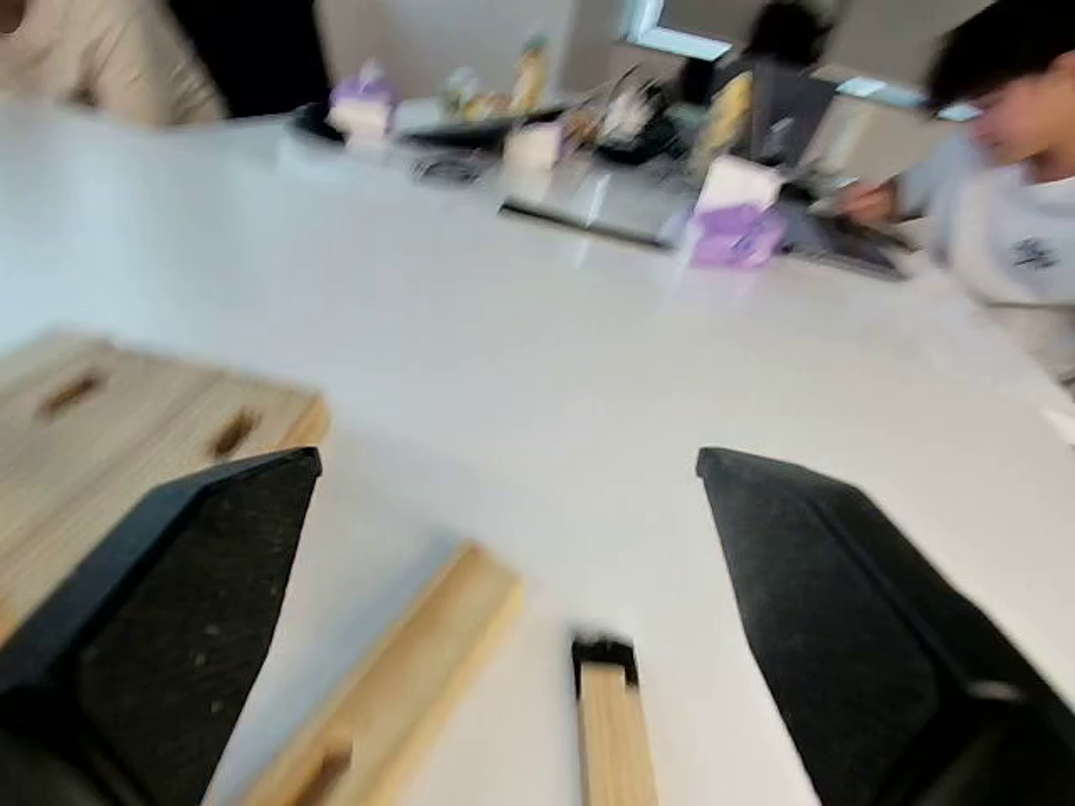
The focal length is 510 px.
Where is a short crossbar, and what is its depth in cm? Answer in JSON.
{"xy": [615, 741], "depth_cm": 16.5}
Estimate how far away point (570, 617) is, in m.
0.212
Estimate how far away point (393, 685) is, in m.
0.170
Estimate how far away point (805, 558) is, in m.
0.068
